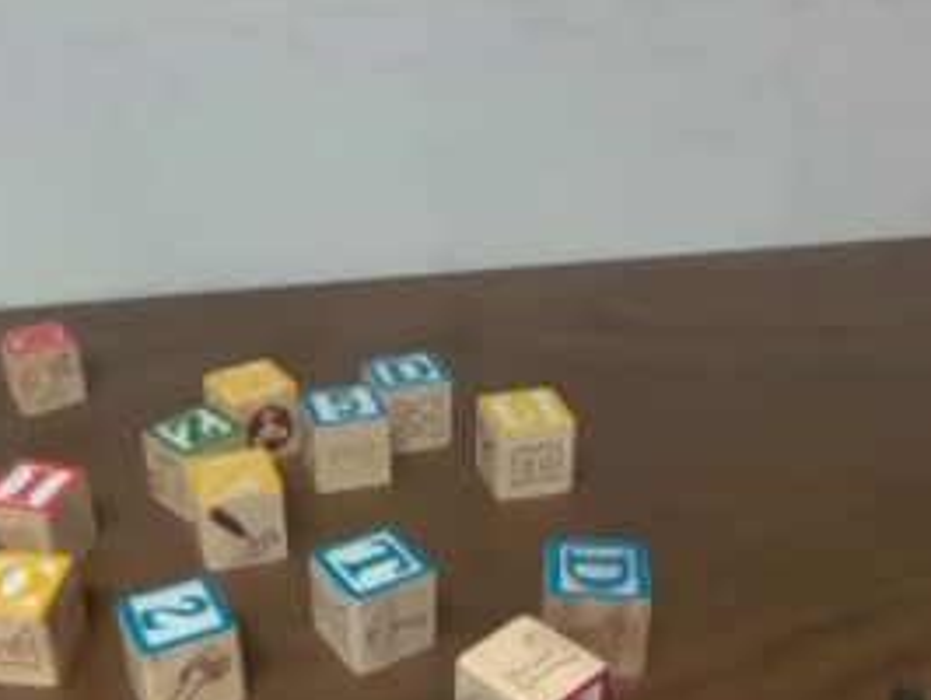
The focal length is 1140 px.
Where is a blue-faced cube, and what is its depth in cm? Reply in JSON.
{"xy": [372, 575], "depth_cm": 34.8}
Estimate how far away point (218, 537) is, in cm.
40.0
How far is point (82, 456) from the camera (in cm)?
47.8
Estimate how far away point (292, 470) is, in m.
0.456
